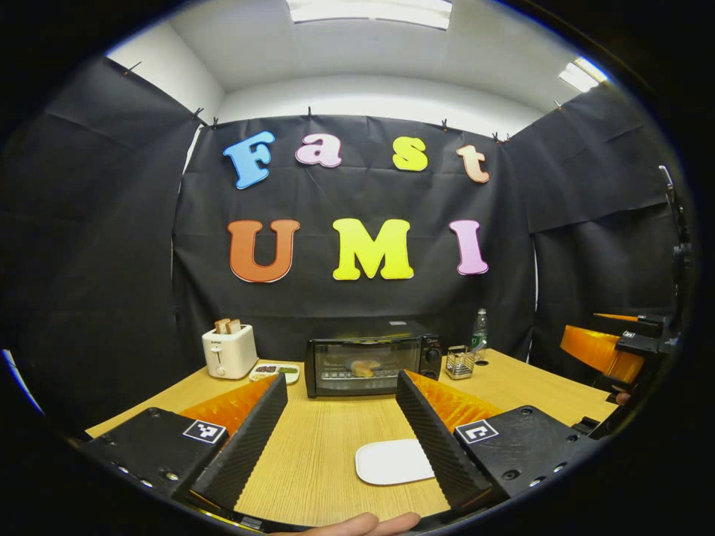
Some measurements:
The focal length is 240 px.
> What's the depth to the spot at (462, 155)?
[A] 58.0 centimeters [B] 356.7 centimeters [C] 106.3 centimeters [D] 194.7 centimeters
[C]
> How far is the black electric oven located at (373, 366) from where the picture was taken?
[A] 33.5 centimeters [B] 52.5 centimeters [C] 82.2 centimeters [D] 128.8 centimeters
[B]
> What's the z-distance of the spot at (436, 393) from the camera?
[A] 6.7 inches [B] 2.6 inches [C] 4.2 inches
[C]
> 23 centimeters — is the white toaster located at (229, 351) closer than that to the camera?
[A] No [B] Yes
[A]
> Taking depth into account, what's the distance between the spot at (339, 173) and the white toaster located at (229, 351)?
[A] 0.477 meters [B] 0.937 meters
[B]
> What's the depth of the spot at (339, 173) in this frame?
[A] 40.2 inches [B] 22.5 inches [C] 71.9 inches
[A]
